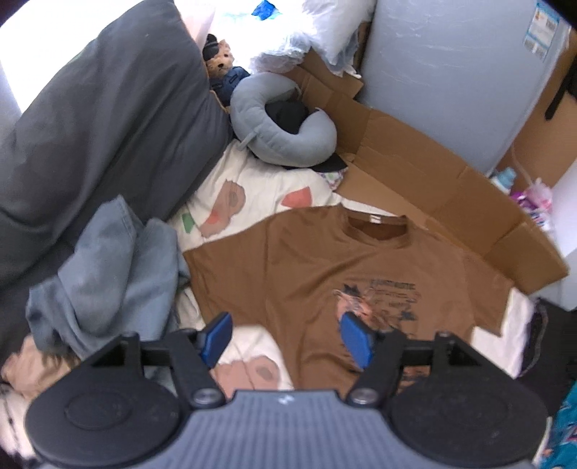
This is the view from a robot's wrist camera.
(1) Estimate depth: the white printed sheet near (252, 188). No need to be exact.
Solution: The camera is 59 centimeters from the white printed sheet near (252, 188).
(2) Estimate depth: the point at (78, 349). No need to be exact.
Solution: The camera is 28 centimeters from the point at (78, 349).
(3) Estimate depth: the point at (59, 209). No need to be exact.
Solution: The camera is 32 centimeters from the point at (59, 209).
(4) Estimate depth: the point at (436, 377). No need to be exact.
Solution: The camera is 6 centimeters from the point at (436, 377).
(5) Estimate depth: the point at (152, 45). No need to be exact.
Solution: The camera is 33 centimeters from the point at (152, 45).
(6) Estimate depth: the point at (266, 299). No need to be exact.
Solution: The camera is 51 centimeters from the point at (266, 299).
